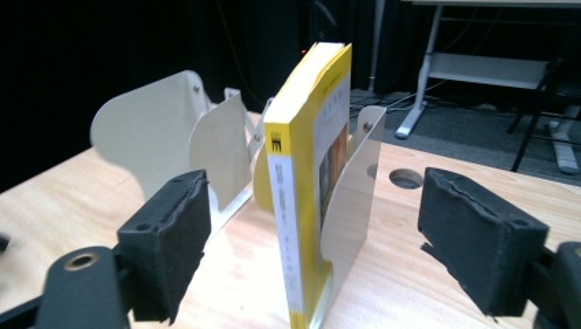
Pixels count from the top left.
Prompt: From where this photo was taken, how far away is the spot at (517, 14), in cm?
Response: I'd say 157.9 cm.

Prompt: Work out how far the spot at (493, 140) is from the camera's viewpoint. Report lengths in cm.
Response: 170.9 cm from the camera.

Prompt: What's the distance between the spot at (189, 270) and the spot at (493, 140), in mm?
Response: Looks like 2034 mm.

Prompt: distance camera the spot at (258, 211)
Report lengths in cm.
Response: Around 40.8 cm.

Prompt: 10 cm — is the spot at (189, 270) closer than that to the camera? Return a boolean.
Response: true

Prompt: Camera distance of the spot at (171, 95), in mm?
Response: 363 mm from the camera.

